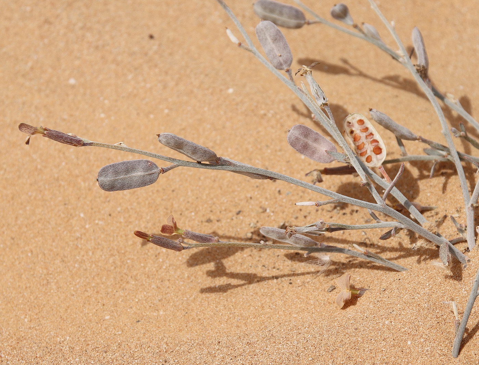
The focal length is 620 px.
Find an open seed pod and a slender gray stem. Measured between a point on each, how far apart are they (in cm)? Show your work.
Open seed pod: pixel (364, 140), depth ≈ 16.6 cm
Slender gray stem: pixel (299, 183), depth ≈ 14.4 cm
Difference across the image ≈ 2.3 cm
Depth difference = 16.6 - 14.4 = 2.2 cm
Straight-line distance = √(difference across the image² + depth difference²) = √(2.3² + 2.2²) = 3.2 cm
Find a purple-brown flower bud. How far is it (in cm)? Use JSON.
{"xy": [199, 237], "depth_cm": 15.2}
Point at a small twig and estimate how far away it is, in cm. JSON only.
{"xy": [307, 249], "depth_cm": 16.2}
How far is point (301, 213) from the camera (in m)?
0.194
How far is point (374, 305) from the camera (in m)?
0.161
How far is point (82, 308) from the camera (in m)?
0.183
